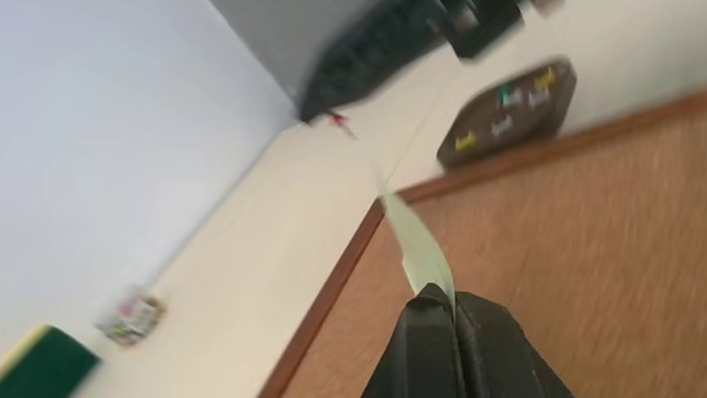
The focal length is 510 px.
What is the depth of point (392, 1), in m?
0.19
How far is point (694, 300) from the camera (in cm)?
15.0
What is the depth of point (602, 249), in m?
0.19
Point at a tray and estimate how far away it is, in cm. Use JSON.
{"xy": [507, 113], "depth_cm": 32.2}
